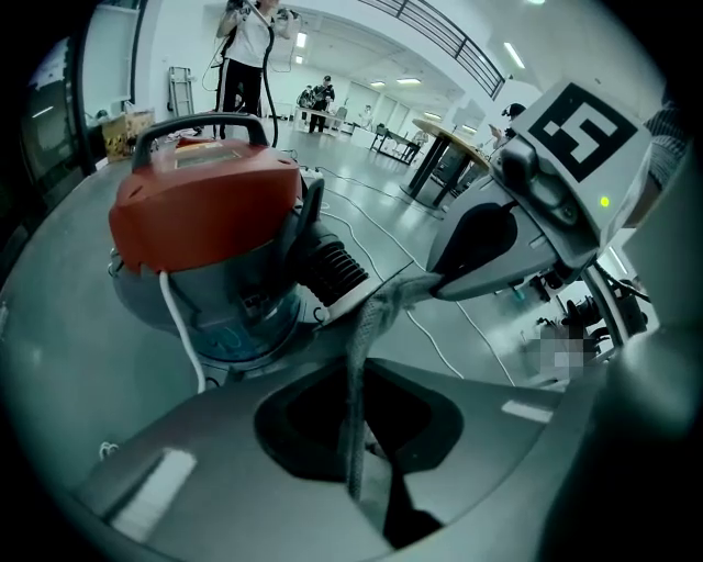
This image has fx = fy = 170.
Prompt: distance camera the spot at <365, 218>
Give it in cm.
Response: 102.2

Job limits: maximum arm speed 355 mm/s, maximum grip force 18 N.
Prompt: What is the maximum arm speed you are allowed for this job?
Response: The maximum arm speed is 355 mm/s.

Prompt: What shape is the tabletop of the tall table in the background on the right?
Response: The tabletop looks rounded.

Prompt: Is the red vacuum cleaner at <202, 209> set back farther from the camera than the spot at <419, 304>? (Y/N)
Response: N.

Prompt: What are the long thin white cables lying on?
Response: The white cables are lying on the floor.

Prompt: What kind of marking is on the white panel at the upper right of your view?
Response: It has a black square marker with a blocky white pattern inside it.

